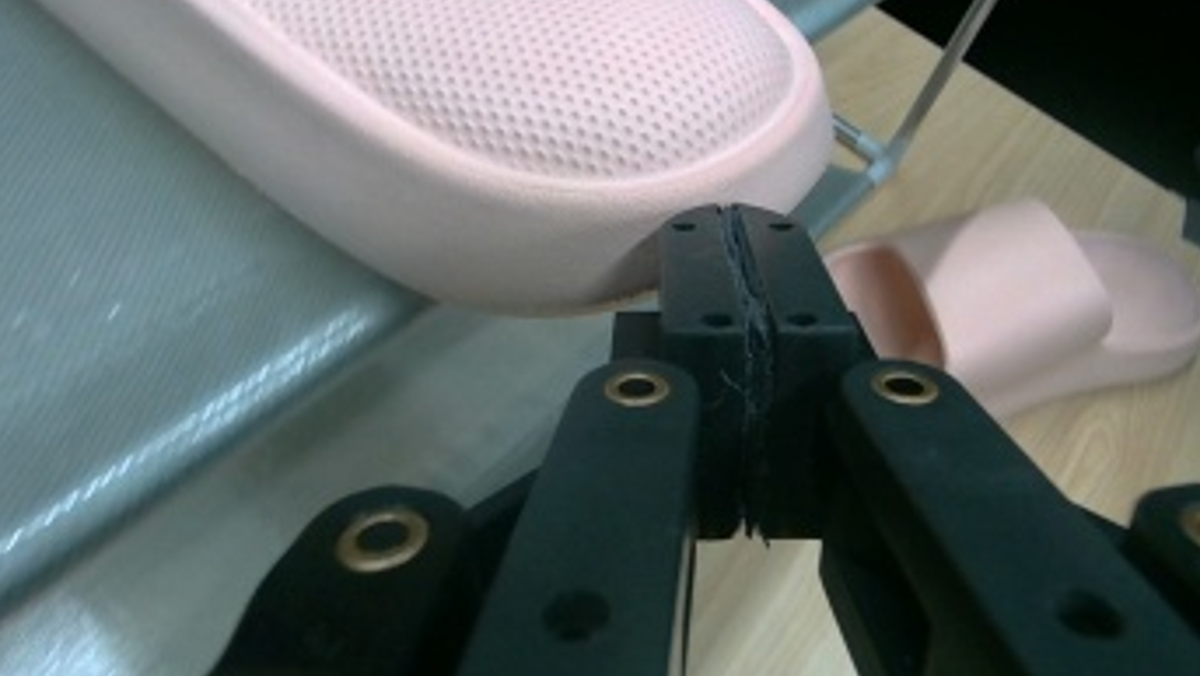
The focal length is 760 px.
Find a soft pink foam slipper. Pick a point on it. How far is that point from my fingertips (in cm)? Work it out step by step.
Where the fingertips would meet: at (705, 258), depth ≈ 10.8 cm
Soft pink foam slipper: at (1054, 313), depth ≈ 31.9 cm
Forward = object depth − fingertip depth = 31.9 − 10.8 = 21.1 cm
Right of the fingertips ≈ 15.6 cm
Down from the fingertips ≈ 1.4 cm
Total distance = √(forward² + right² + down²) = √(21.1² + 15.6² + 1.4²) = 26.3 cm
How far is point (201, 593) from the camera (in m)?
0.25
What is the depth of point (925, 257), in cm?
34.4
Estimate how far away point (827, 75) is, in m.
0.52
